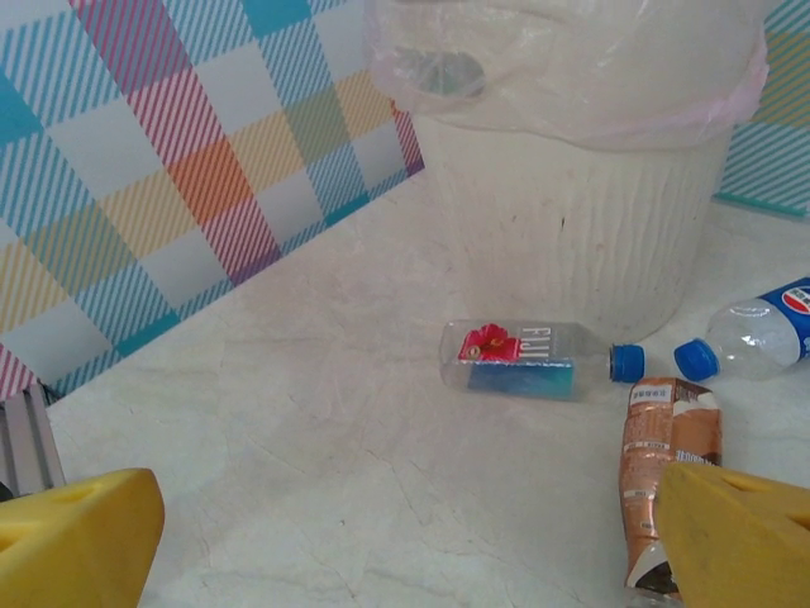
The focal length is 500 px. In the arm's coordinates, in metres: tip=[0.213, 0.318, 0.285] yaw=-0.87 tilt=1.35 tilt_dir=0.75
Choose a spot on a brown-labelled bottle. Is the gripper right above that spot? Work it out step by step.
Brown-labelled bottle: pixel (665, 451)
Going straight down, the gripper lands: below the picture
Offset right in the picture ≈ 0.119 m
Offset up in the picture ≈ 0.131 m
Picture right, in the arm's axes = (cos(yaw), sin(yaw)) = (cos(-0.87), sin(-0.87)) = (0.645, -0.764)
Picture up, in the arm's axes = (-sin(yaw), cos(yaw)) = (0.764, 0.645)
Move = offset right × picture right + offset up × picture up = 0.119 × (0.645, -0.764) + 0.131 × (0.764, 0.645) = (0.177, -0.006) m
Target = tip + move = (0.213, 0.318) + (0.177, -0.006) = (0.390, 0.312) m
Length of the move = √(0.177² + (-0.006)²) = 0.177 m
Lined up (within 0.02 m)? 0.177 ≥ 0.02, so no
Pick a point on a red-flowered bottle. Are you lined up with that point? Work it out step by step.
Red-flowered bottle: pixel (518, 357)
Going straight down, the gripper lands: below the picture
Offset right in the picture ≈ 0.047 m
Offset up in the picture ≈ 0.231 m
Picture right, in the arm's axes = (cos(yaw), sin(yaw)) = (cos(-0.87), sin(-0.87)) = (0.645, -0.764)
Picture up, in the arm's axes = (-sin(yaw), cos(yaw)) = (0.764, 0.645)
Move = offset right × picture right + offset up × picture up = 0.047 × (0.645, -0.764) + 0.231 × (0.764, 0.645) = (0.207, 0.113) m
Target = tip + move = (0.213, 0.318) + (0.207, 0.113) = (0.420, 0.431) m
Length of the move = √(0.207² + 0.113²) = 0.236 m
Lined up (within 0.02 m)? 0.236 ≥ 0.02, so no
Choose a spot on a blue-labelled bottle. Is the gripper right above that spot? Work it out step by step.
Blue-labelled bottle: pixel (760, 335)
Going straight down, the gripper lands: below the picture
Offset right in the picture ≈ 0.226 m
Offset up in the picture ≈ 0.223 m
Picture right, in the arm's axes = (cos(yaw), sin(yaw)) = (cos(-0.87), sin(-0.87)) = (0.645, -0.764)
Picture up, in the arm's axes = (-sin(yaw), cos(yaw)) = (0.764, 0.645)
Move = offset right × picture right + offset up × picture up = 0.226 × (0.645, -0.764) + 0.223 × (0.764, 0.645) = (0.316, -0.029) m
Target = tip + move = (0.213, 0.318) + (0.316, -0.029) = (0.529, 0.289) m
Length of the move = √(0.316² + (-0.029)²) = 0.317 m
Lined up (within 0.02 m)? 0.317 ≥ 0.02, so no
